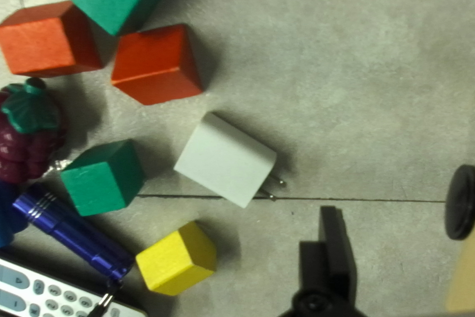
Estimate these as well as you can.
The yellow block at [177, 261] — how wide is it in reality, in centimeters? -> 5.3 cm
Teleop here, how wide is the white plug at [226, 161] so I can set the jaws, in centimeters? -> 5.2 cm
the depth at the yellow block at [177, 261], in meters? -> 0.292 m
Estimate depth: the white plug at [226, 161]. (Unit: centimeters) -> 27.1 cm
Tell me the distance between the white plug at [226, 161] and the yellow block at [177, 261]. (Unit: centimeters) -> 7.7 cm
